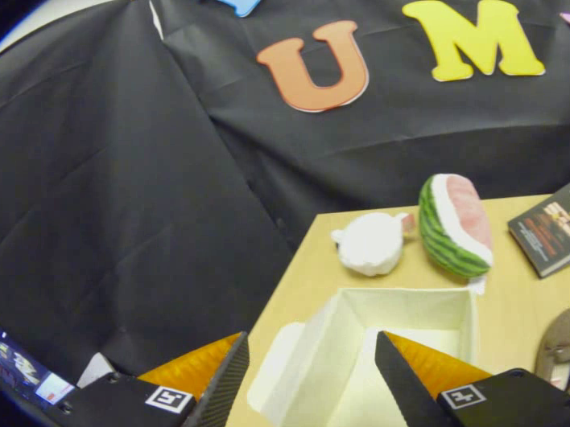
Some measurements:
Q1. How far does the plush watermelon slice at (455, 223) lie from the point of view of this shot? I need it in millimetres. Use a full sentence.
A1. Seen from the camera, the plush watermelon slice at (455, 223) lies at a depth of 441 millimetres.

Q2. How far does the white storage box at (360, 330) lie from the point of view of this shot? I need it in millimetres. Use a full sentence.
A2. Seen from the camera, the white storage box at (360, 330) lies at a depth of 413 millimetres.

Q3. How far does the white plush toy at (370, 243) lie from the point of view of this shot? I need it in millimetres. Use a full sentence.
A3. Seen from the camera, the white plush toy at (370, 243) lies at a depth of 530 millimetres.

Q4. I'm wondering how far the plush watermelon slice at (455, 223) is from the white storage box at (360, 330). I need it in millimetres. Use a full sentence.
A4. Measured in 3D, the distance from the white storage box at (360, 330) to the plush watermelon slice at (455, 223) is 282 millimetres.

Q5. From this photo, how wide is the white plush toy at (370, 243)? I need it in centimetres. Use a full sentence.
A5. Side to side, the width of the white plush toy at (370, 243) is about 14.8 centimetres.

